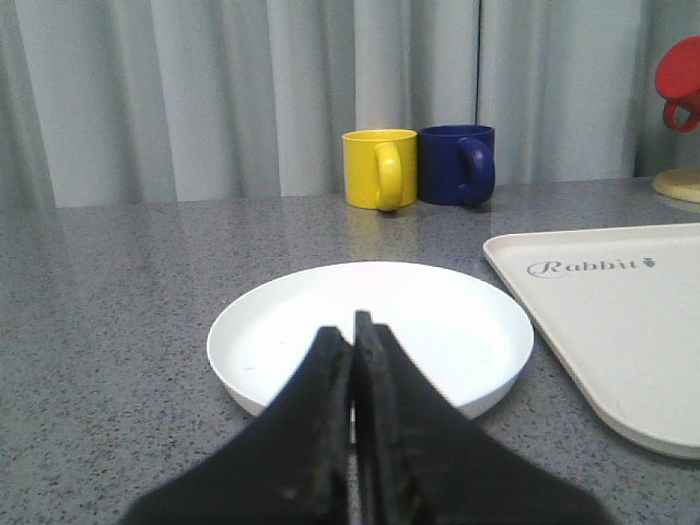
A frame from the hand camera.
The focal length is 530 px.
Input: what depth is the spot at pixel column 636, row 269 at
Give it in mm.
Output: 407
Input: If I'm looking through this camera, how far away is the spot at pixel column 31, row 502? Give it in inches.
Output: 8.8
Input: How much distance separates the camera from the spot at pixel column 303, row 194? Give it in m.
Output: 0.710
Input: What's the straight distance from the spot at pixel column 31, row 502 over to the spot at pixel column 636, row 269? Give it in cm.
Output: 40.2
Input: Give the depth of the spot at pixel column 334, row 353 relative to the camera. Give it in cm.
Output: 10.4
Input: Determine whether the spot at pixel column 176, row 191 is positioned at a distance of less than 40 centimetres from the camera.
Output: Nope.
